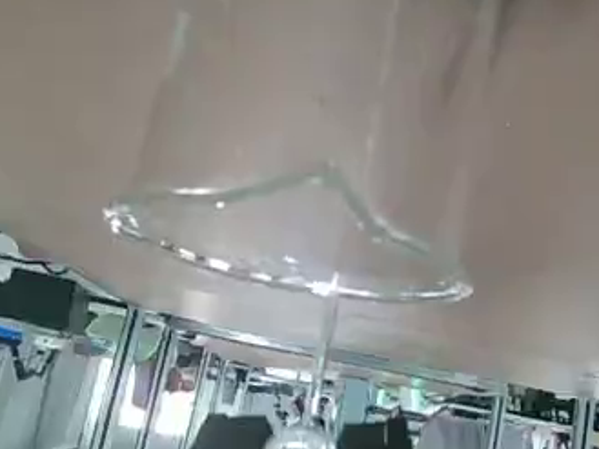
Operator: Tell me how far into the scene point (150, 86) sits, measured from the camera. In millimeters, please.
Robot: around 334 mm
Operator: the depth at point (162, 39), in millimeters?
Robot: around 281 mm
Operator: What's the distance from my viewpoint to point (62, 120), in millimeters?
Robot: around 413 mm
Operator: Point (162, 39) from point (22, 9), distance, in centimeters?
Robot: around 5.6 cm
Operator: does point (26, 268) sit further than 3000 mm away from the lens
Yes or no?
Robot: no
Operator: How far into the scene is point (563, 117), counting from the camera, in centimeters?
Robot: around 26.9 cm
